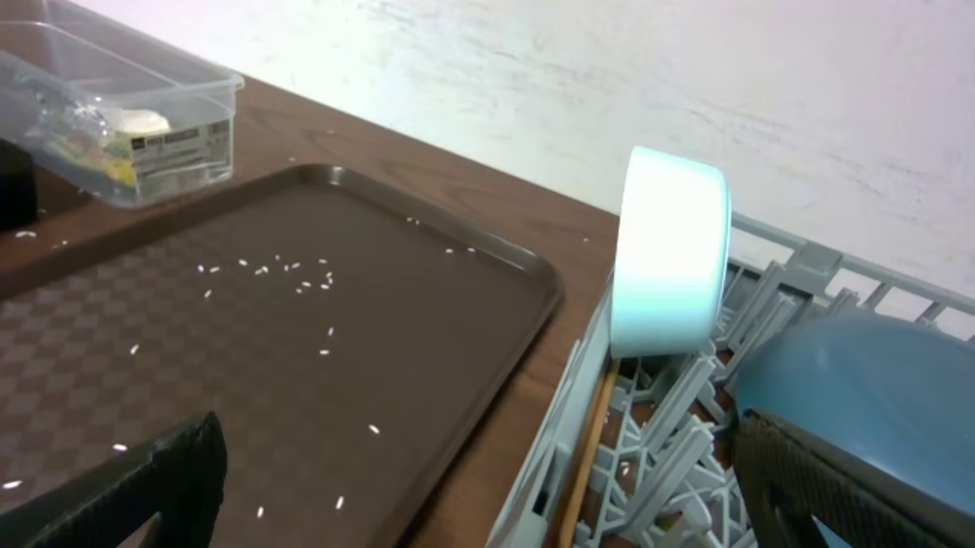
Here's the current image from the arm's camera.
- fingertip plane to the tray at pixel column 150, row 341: 18.1 cm
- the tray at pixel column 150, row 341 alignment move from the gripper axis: Left by 20.4 cm, down by 9.2 cm
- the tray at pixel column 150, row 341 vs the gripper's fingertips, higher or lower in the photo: Higher
